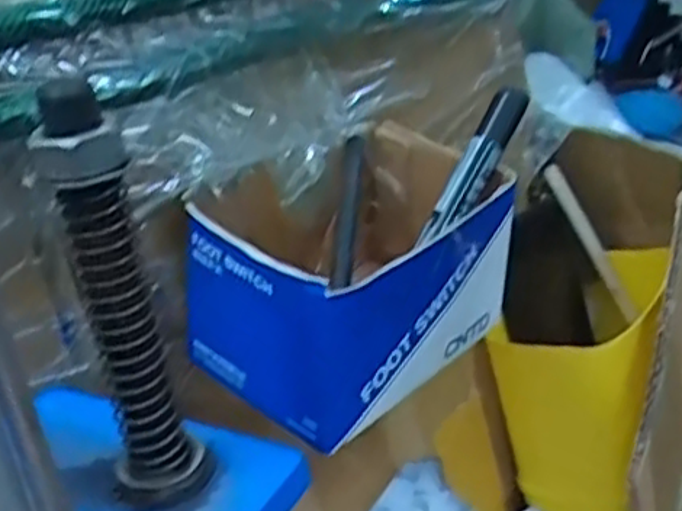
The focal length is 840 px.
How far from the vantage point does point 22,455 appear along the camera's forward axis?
189 millimetres

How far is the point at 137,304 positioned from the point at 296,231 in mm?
131

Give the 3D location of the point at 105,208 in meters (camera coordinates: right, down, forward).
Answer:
(-0.066, -0.013, 0.237)

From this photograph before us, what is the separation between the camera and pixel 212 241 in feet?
1.010

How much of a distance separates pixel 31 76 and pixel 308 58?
0.129 metres

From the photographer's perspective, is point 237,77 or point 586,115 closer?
point 237,77

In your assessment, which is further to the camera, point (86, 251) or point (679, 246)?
point (679, 246)

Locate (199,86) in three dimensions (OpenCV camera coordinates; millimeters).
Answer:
(-55, -66, 331)

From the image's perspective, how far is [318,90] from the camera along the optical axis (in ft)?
1.257

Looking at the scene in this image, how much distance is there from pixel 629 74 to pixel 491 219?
962 millimetres

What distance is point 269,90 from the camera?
1.200 ft

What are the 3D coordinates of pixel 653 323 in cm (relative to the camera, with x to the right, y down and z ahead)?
(17.9, 3.9, 47.9)

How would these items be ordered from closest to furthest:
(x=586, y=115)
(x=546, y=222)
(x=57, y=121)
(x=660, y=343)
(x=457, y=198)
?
1. (x=57, y=121)
2. (x=457, y=198)
3. (x=660, y=343)
4. (x=546, y=222)
5. (x=586, y=115)

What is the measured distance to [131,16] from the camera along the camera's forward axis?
30.7 cm

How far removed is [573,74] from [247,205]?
0.771 meters

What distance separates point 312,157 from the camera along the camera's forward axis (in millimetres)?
372

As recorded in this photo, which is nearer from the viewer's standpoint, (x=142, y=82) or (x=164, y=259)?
(x=142, y=82)

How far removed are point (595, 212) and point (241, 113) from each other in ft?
1.131

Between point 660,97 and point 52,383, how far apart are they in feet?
3.389

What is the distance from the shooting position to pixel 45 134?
22.5cm

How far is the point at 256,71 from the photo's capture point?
1.176ft

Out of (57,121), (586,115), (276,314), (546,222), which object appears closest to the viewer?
(57,121)

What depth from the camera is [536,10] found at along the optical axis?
38.67 inches
